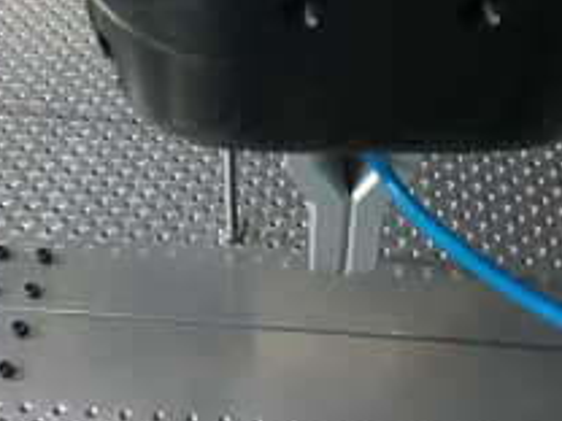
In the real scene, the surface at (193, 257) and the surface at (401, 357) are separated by 15.9 centimetres, point to point.
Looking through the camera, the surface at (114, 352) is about 52.5 centimetres away.
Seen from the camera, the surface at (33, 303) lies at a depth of 54.7 centimetres.
